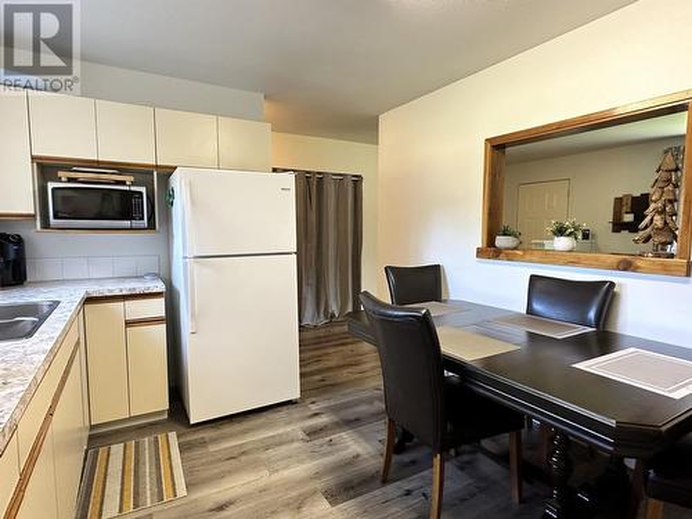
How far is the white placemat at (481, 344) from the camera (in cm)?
163.3
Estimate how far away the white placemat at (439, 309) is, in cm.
241.0
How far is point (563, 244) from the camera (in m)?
2.336
